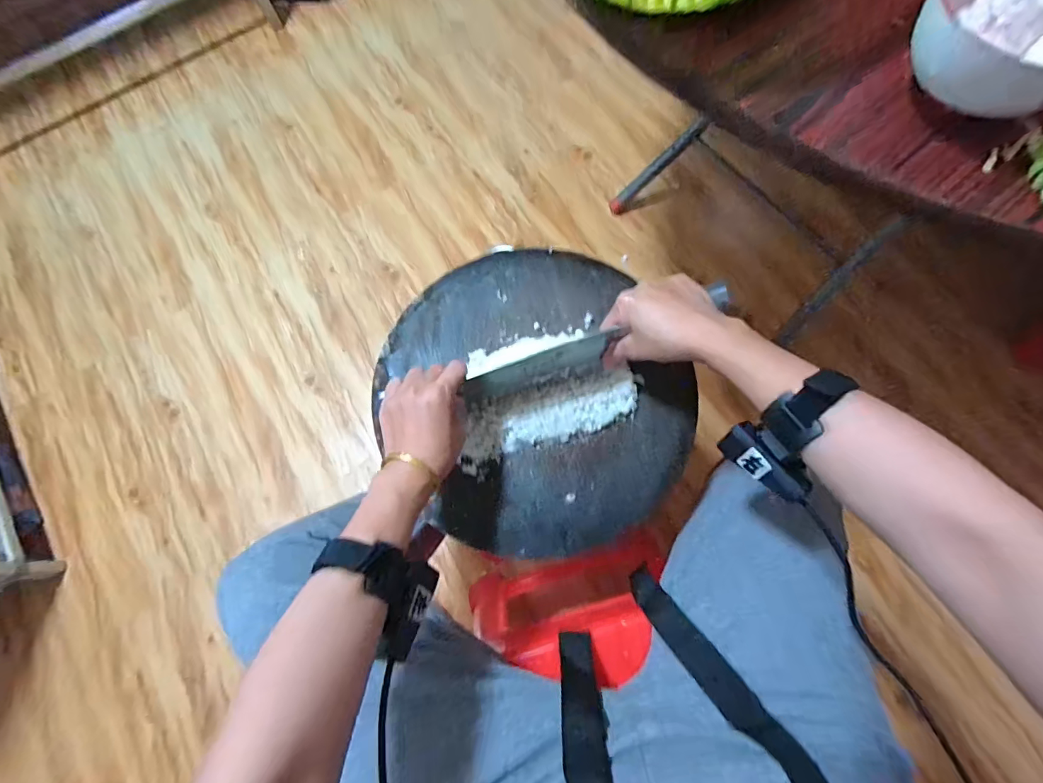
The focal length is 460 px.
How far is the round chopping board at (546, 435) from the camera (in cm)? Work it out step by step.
Opposite edges: (371, 404), (699, 404)
True size: about 35.6 cm
Size in pixels = 699 - 371 = 328 px
Distance from the camera = focal length * true size / size in pixels = 460 * 35.6 / 328 = 49.9 cm
